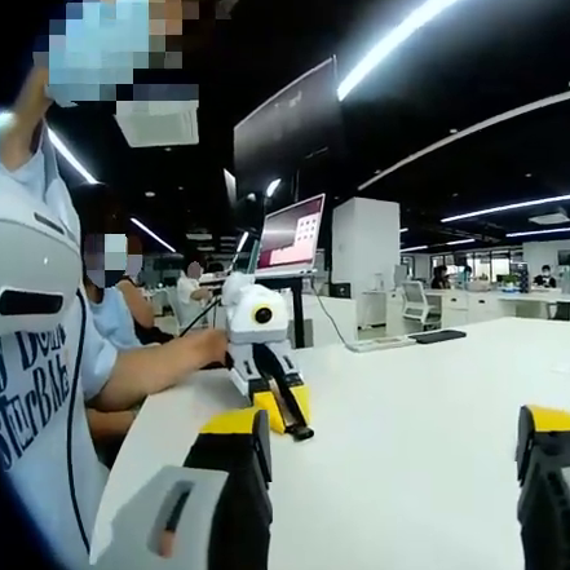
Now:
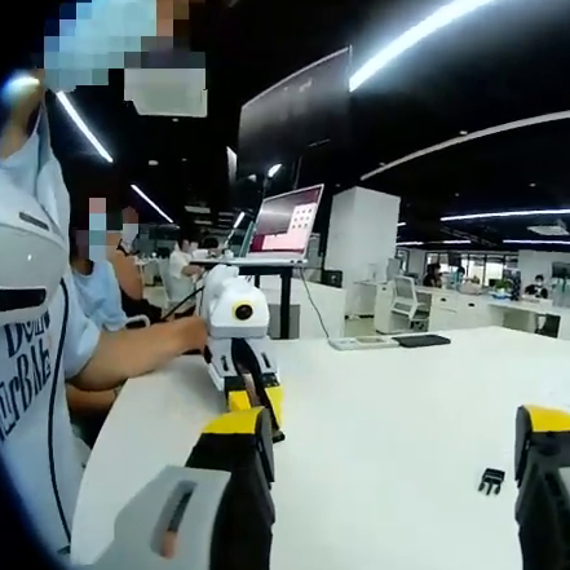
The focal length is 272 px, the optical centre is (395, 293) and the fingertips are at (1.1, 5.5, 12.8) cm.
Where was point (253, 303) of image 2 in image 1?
[272, 305]
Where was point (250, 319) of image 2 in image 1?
[269, 323]
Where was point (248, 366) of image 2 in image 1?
[271, 370]
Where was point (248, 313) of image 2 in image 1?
[268, 316]
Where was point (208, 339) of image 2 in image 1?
[229, 345]
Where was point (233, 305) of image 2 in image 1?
[252, 309]
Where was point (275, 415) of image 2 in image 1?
[302, 412]
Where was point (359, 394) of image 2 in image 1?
[383, 388]
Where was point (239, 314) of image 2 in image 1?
[259, 318]
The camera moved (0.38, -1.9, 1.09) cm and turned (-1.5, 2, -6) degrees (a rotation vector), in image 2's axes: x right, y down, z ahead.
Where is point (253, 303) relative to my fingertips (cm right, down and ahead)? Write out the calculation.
In image 1: (272, 305)
Lens distortion: noticeable, but triangulation still works here
Without the rotation = (272, 305) rotated by (1.5, -2, 6) degrees = (260, 284)
Disparity in y = 284 - 303 = -19 px
Pixels from centre = 284 - 293 = -9 px
Depth = (focal length * move down - pixels from centre * move ahead) / disparity = (272 * (-1.9) - (-9) * 1.09) / (-19) = (-516.8 - (-9.81)) / (-19) = -506.99 / (-19) = 26.7 cm
Right of the camera ≈ -15.4 cm
Down from the camera ≈ 1.1 cm
Offset = (right, down, depth) - fingertips = (-15.4, 1.1, 26.7) - (1.1, 5.5, 12.8) = (-16.5, -4.4, 13.9) cm
Is that point where the fingertips would close? no
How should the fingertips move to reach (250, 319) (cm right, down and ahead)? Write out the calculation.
In image 1: (269, 323)
Lens distortion: too large to triangulate
Depth by eye ≈ 27.7 cm
Right of the camera ≈ -16.6 cm
Down from the camera ≈ 3.1 cm
Offset = (right, down, depth) - fingertips = (-16.6, 3.1, 27.7) - (1.1, 5.5, 12.8) = (-17.7, -2.4, 14.9) cm
Is that point where the fingertips would close? no
